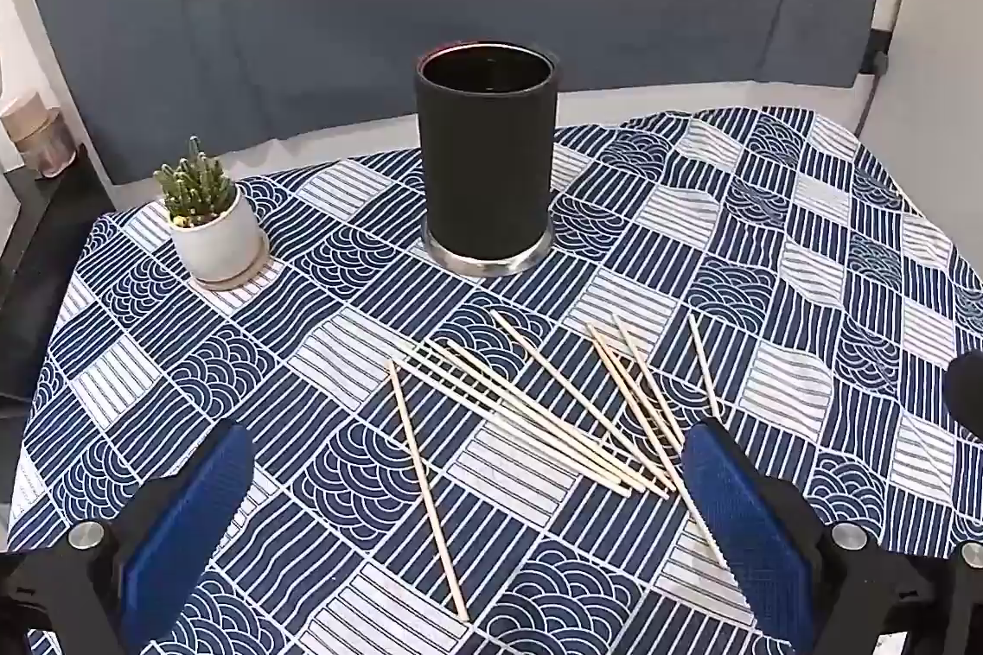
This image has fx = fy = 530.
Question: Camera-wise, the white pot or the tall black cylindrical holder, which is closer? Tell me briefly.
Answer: The tall black cylindrical holder, I think.

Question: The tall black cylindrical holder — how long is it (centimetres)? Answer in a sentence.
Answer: I'd put the tall black cylindrical holder at 19.4 centimetres.

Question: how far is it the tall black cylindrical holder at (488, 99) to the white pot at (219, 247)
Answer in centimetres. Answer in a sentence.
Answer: They're about 24.8 centimetres apart.

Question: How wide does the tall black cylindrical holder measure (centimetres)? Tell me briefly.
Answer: Something like 9.7 centimetres.

